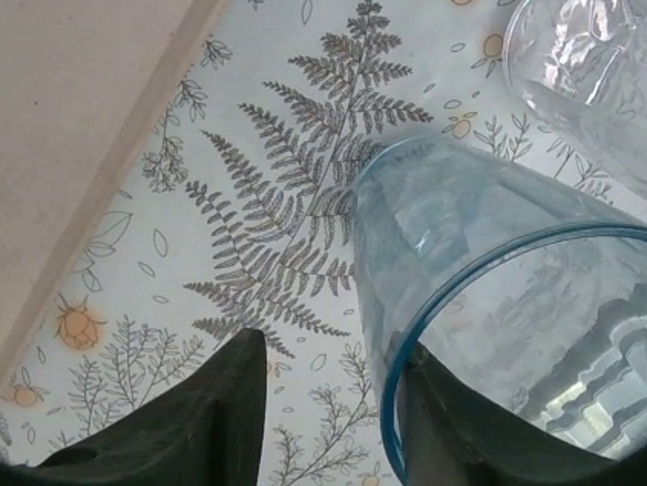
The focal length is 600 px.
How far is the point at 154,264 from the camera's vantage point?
0.841 ft

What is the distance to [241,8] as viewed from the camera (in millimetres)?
223

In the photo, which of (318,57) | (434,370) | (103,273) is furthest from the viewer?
(103,273)

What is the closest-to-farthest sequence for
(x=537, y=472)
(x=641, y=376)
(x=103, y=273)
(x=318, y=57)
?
1. (x=537, y=472)
2. (x=641, y=376)
3. (x=318, y=57)
4. (x=103, y=273)

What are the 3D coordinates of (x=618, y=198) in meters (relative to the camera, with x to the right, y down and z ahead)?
(0.133, -0.020, 0.271)

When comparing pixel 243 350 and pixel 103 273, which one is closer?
pixel 243 350

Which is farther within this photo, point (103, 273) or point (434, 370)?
point (103, 273)

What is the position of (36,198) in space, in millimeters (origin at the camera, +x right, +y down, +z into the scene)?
(-113, -17, 237)

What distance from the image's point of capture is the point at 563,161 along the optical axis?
26.1 centimetres

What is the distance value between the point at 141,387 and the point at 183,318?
0.042 metres

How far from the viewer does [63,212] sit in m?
0.240

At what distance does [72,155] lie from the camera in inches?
9.15

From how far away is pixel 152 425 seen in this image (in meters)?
0.085

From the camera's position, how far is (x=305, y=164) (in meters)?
0.248

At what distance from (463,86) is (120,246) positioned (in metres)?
0.155

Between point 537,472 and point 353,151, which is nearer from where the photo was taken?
point 537,472

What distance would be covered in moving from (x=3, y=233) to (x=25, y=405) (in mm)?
87

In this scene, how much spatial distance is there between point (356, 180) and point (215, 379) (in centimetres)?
15.8

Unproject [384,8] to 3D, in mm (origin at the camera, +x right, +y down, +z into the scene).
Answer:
(23, -88, 229)

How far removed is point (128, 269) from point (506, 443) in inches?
8.19

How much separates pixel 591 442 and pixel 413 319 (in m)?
0.066

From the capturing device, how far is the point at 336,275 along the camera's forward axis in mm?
269

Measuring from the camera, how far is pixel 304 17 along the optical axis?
22.7 centimetres
